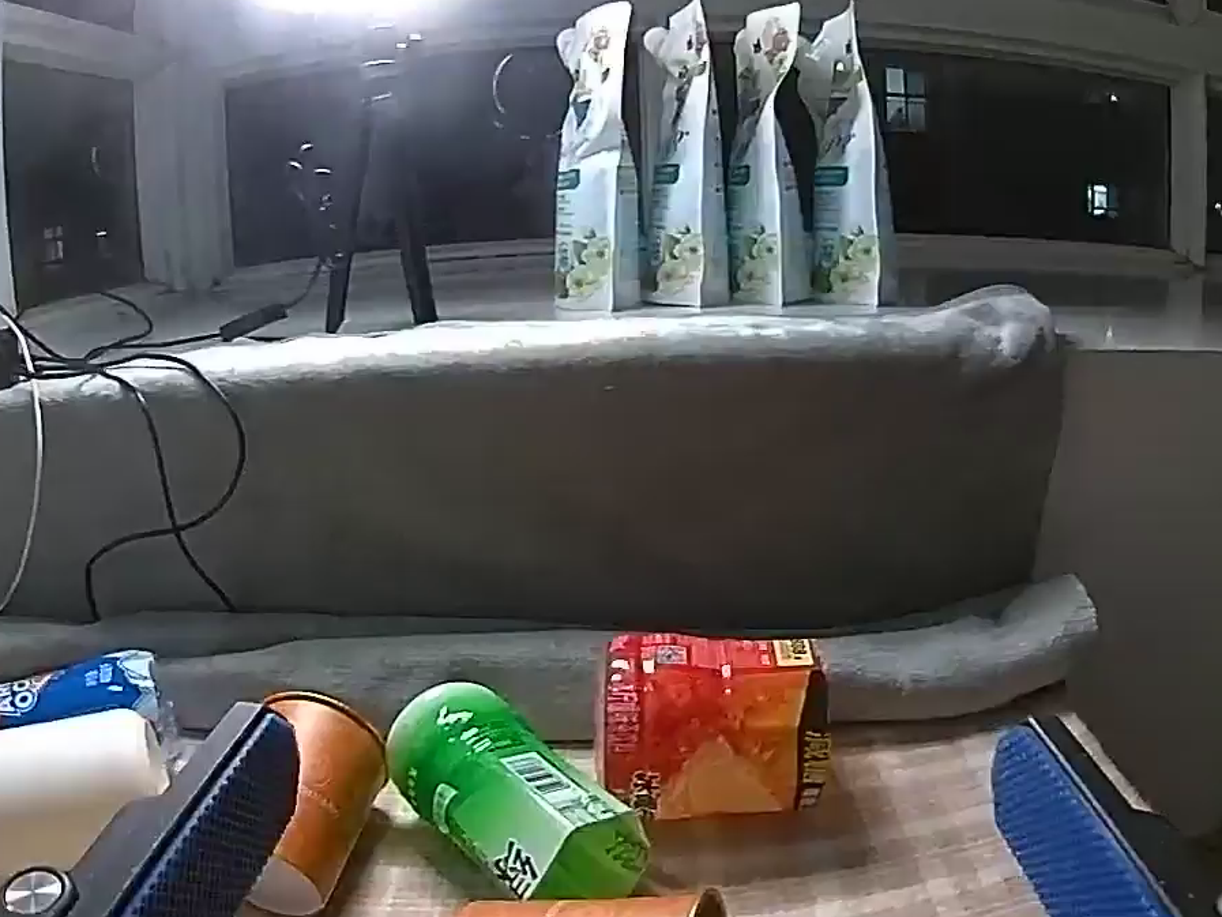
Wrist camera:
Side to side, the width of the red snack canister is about 9.5 cm.
